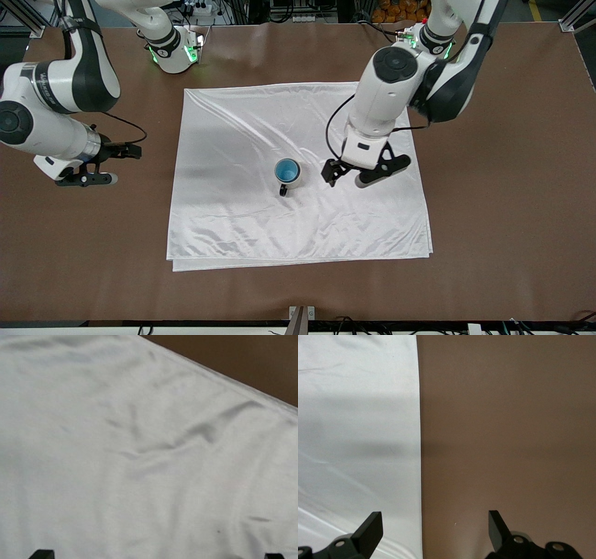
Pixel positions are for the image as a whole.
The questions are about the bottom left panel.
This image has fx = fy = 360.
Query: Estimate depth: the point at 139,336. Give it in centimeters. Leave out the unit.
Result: 47.9
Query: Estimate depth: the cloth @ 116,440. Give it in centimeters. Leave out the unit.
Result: 48.0
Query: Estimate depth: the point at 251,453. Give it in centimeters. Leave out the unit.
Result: 49.3
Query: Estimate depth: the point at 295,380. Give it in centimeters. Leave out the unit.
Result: 49.8
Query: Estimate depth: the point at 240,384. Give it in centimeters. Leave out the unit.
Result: 49.1
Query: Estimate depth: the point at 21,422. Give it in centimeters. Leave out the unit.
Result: 47.0
